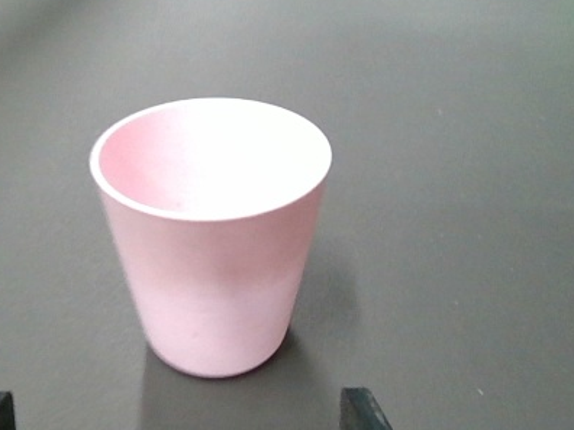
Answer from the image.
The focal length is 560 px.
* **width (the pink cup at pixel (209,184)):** 6.6 cm
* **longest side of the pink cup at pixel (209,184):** 9.8 cm
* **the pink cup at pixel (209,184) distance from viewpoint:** 22.1 cm
